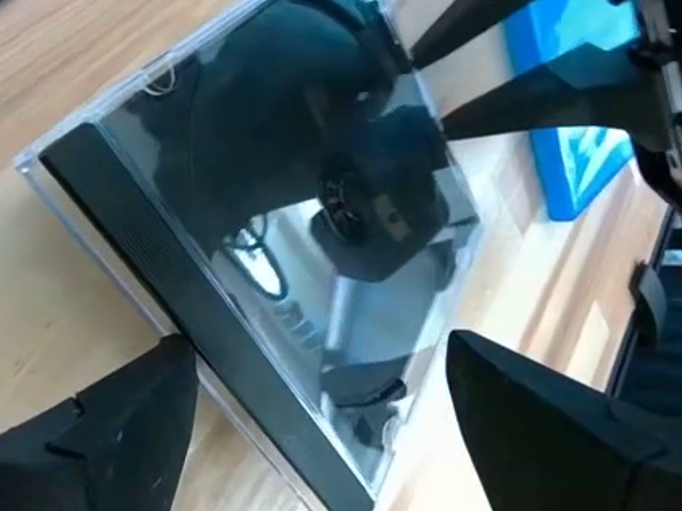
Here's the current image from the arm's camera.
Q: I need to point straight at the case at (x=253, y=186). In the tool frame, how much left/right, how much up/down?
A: Move 17 mm left and 30 mm up.
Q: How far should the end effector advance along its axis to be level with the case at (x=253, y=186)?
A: 31 mm or so.
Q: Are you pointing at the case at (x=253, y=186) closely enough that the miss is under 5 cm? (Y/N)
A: Y
